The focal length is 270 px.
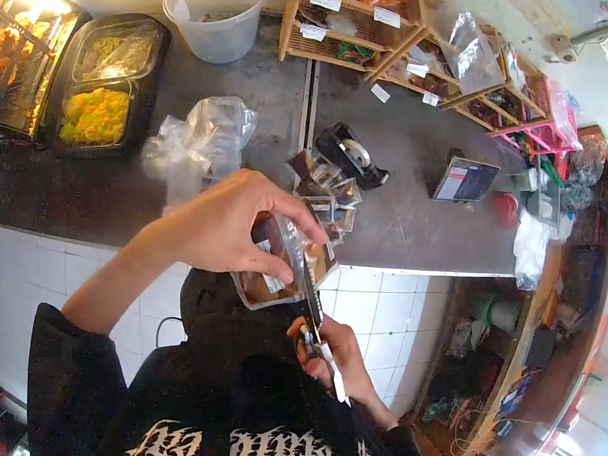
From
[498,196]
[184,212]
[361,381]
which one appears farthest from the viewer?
[498,196]

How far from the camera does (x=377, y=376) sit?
1729 millimetres

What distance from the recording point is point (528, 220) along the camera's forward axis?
92.1 centimetres

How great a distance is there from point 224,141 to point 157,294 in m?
1.23

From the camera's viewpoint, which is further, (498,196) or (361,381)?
(498,196)

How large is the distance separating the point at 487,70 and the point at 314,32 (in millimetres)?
431

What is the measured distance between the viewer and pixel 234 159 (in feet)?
2.09

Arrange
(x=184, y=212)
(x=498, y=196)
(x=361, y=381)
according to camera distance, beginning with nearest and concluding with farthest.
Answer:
(x=184, y=212) → (x=361, y=381) → (x=498, y=196)

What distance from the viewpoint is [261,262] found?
0.723ft

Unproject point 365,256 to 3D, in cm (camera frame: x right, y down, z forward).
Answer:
(17.9, 8.4, 77.1)

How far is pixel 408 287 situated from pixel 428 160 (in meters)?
1.18

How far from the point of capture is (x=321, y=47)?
0.69m

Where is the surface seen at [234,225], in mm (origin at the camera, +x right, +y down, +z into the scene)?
(-52, -2, 197)

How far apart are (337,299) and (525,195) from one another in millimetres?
1234

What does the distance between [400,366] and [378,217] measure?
157.6cm

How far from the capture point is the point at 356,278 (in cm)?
165.0

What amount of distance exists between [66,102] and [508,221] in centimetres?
169.8

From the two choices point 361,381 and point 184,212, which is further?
point 361,381

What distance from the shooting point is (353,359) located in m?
0.29

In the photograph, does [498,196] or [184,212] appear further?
[498,196]

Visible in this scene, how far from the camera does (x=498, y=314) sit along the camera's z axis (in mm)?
1460

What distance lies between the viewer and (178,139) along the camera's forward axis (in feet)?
1.76

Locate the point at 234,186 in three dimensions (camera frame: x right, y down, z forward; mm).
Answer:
(-51, -31, 193)
